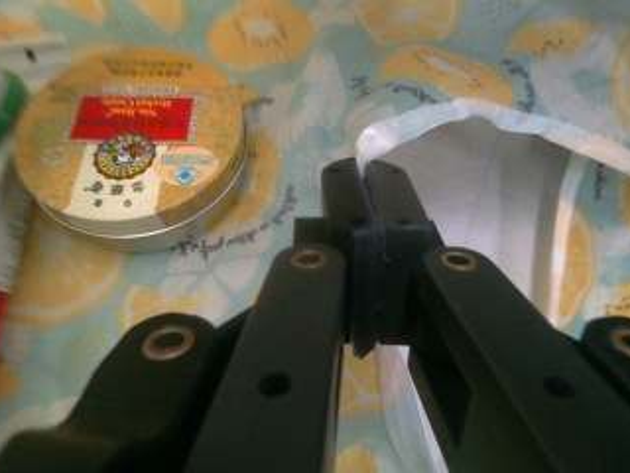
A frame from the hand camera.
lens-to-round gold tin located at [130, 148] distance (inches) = 5.3
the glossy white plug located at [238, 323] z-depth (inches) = Can't see any glossy white plug
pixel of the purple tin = No purple tin in view
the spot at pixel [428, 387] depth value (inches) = 3.2
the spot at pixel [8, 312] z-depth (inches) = 5.3
